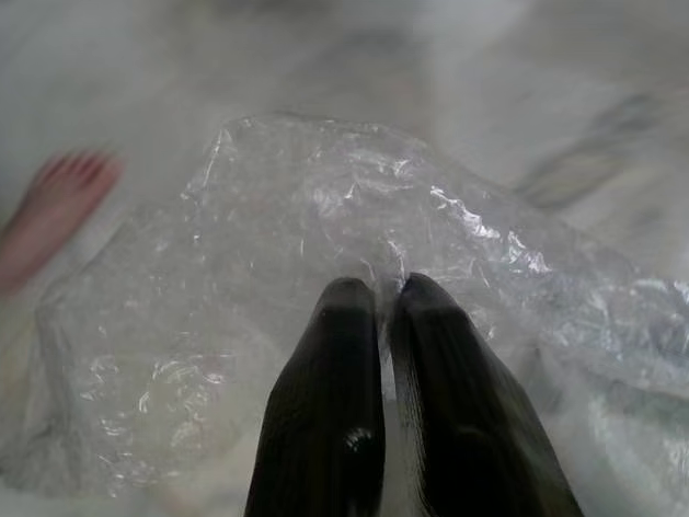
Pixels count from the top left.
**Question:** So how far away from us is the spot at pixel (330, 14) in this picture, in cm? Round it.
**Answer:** Roughly 76 centimeters from the viewpoint.

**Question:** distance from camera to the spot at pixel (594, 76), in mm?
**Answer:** About 772 millimeters.

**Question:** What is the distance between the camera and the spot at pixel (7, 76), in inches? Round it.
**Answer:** Depth: 31 inches.

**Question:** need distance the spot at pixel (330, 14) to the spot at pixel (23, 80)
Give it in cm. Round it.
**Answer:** The distance is about 55 centimeters.

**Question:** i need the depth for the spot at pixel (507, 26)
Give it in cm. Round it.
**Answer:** Approximately 76 centimeters.

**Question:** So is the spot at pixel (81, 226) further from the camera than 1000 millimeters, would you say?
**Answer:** Nope

